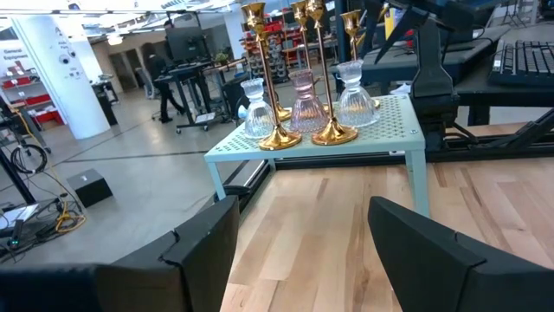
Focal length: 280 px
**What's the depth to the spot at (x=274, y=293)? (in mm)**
388

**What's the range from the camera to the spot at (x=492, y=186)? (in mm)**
460

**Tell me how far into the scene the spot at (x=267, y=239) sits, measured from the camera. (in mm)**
490

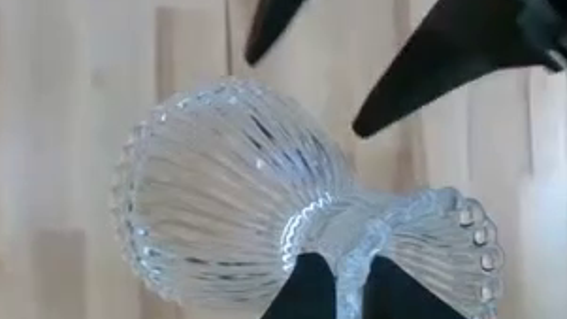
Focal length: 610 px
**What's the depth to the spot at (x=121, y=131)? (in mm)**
373

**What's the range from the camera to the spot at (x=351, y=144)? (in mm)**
415

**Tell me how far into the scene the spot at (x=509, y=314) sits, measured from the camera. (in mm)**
448

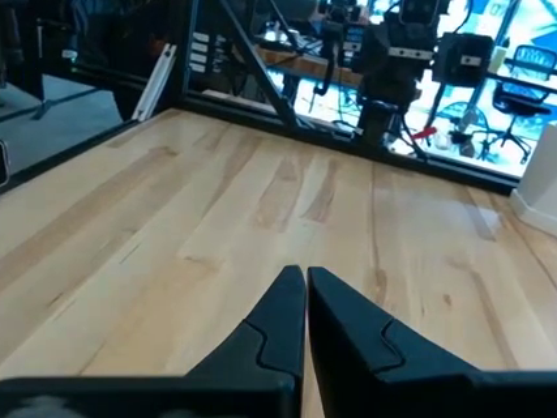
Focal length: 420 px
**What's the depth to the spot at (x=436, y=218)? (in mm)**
580

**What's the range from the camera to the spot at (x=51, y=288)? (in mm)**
316

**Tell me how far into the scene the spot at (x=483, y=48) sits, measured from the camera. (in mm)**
527

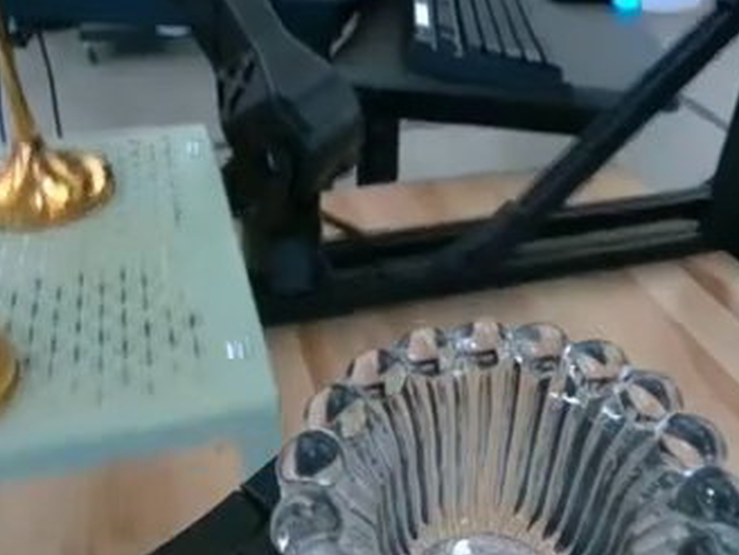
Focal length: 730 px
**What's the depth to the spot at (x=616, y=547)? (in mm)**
78

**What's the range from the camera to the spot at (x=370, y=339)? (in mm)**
493

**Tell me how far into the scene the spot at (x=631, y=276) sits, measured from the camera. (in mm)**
568

